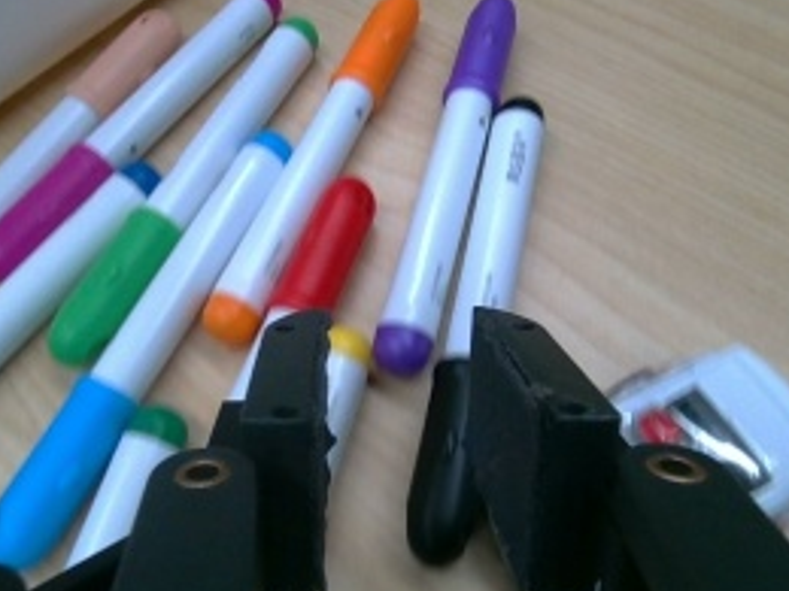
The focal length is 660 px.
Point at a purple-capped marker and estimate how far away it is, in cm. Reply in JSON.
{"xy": [426, 268], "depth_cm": 16.8}
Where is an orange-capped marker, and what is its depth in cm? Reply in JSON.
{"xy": [377, 53], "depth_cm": 20.4}
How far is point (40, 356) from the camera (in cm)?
17.9
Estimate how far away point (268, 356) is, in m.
0.088
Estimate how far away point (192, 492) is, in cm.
6.7
